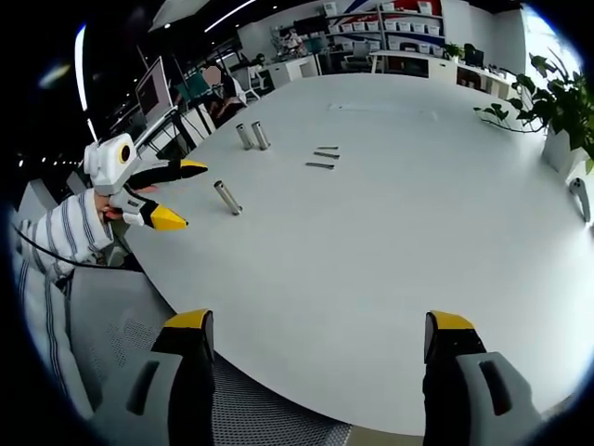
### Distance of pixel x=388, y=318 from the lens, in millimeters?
161 mm

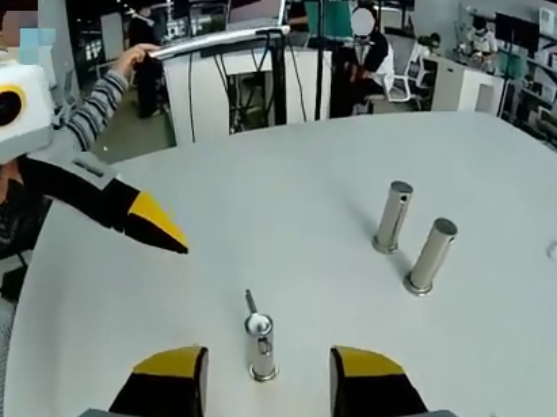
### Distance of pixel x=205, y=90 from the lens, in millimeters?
1746 mm

